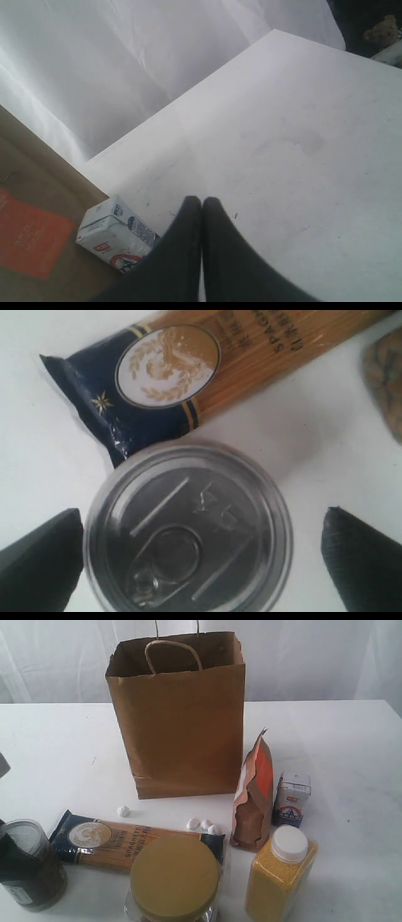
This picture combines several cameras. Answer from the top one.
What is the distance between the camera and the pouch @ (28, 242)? about 293 millimeters
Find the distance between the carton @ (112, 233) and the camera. about 305 millimeters
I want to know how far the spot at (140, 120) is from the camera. about 836 millimeters
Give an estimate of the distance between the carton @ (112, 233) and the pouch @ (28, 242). about 76 millimeters
